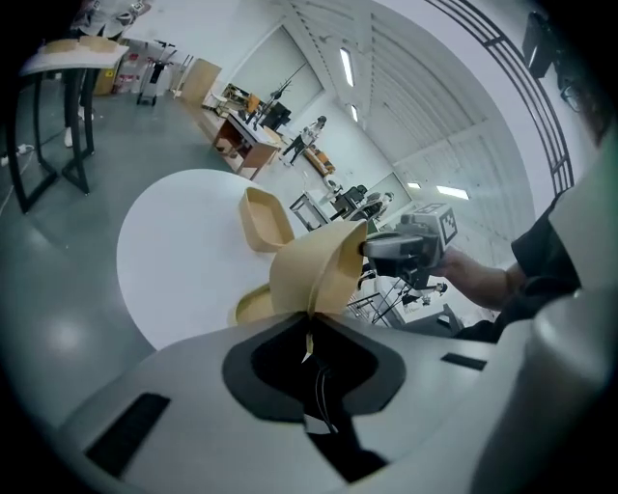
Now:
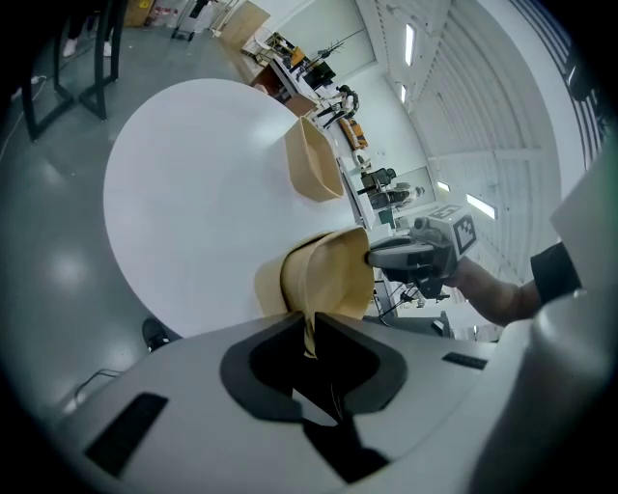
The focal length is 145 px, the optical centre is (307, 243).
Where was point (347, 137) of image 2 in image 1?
[314, 166]
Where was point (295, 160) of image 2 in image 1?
[247, 227]
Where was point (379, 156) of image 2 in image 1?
[348, 176]
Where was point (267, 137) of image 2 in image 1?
[223, 211]
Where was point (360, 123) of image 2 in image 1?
[323, 151]
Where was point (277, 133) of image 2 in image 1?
[231, 203]
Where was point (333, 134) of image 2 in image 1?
[301, 167]
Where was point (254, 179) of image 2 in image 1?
[217, 252]
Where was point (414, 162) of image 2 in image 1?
[381, 172]
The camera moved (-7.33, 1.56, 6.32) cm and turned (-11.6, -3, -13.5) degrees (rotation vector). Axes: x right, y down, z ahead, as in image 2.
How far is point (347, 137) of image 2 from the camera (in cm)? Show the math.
In image 1: (314, 166)
Lens distortion: too large to triangulate
Estimated depth ≈ 488.6 cm
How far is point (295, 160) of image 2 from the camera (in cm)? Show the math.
In image 1: (247, 227)
Lens distortion: too large to triangulate
Estimated depth ≈ 21.6 cm
